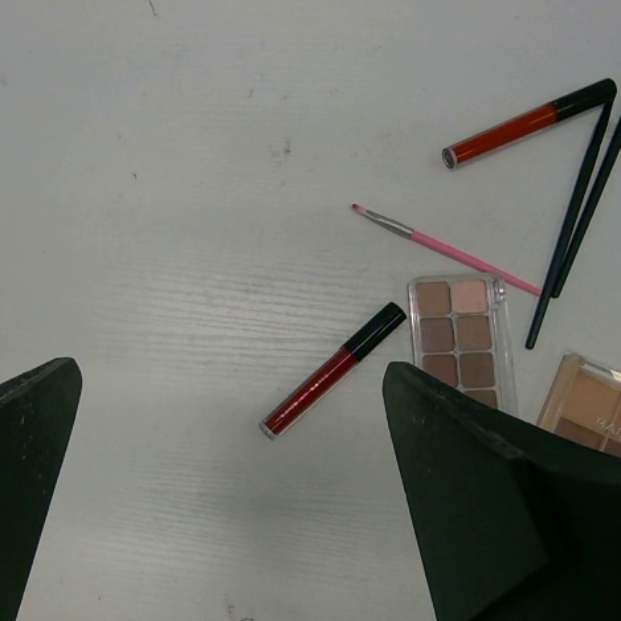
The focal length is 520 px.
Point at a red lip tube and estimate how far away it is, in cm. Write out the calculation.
Position in the image: (333, 372)
Opposite edges: (264, 433), (401, 307)
Apparent size = sqrt((401 - 264)**2 + (433 - 307)**2) = 186 px
Real size ~ 10.4 cm
Depth = focal length * real size / apparent size = 520 * 10.4 / 186 = 29.1 cm
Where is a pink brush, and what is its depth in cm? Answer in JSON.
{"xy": [444, 245], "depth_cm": 30.0}
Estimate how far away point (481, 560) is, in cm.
8.8
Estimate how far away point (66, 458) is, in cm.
30.4
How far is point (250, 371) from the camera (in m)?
0.30
